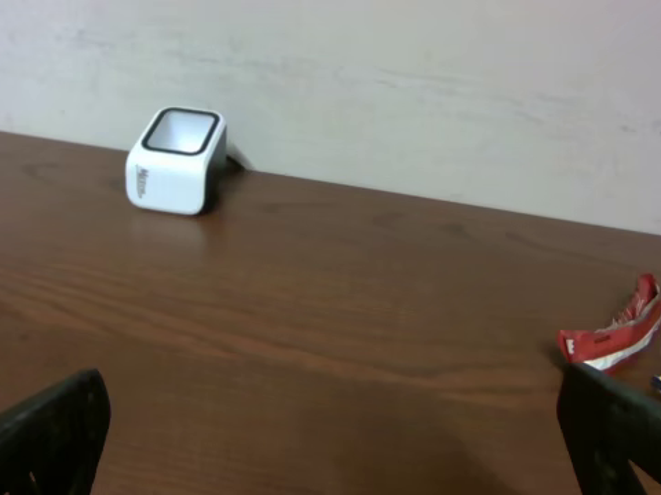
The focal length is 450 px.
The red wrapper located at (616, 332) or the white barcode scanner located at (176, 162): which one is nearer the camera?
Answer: It looks like the red wrapper is nearer.
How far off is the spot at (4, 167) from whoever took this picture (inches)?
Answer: Depth: 21.6 in.
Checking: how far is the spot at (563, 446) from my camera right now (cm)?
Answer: It's 29.0 cm away.
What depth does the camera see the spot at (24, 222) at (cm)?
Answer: Maybe 44.7 cm.
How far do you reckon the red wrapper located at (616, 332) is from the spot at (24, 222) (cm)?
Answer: Roughly 55.6 cm in a straight line.
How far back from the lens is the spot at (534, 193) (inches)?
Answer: I'd say 23.0 in.
